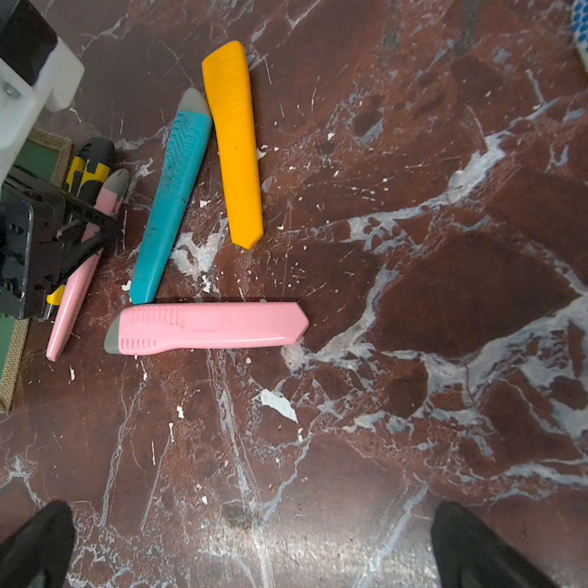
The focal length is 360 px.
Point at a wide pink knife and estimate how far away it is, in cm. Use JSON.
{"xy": [209, 327], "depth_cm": 24.0}
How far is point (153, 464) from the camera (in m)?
0.260
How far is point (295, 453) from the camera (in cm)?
21.5
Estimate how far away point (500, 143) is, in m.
0.188
